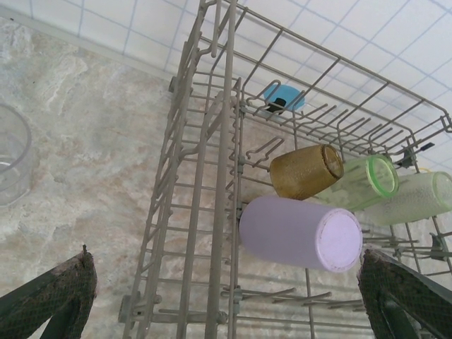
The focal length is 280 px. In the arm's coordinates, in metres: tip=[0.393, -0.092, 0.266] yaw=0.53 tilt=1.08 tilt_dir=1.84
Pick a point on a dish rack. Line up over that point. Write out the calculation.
Dish rack: at (200, 287)
Going straight down, the gripper lands at: (129, 312)
Error right in the picture ≈ 0.083 m
Error up in the picture ≈ 0.031 m
Picture right, in the arm's axes = (cos(yaw), sin(yaw)) = (cos(0.53), sin(0.53)) = (0.863, 0.506)
Picture up, in the arm's axes = (-sin(yaw), cos(yaw)) = (-0.506, 0.863)
Move = error right × picture right + error up × picture up = 0.083 × (0.863, 0.506) + 0.031 × (-0.506, 0.863) = (0.056, 0.069) m
New position = tip + move = (0.393, -0.092) + (0.056, 0.069) = (0.449, -0.023) m
Length of the move = √(0.056² + 0.069²) = 0.089 m
Lined up before moving (within 0.02 m)? 0.089 ≥ 0.02, so no
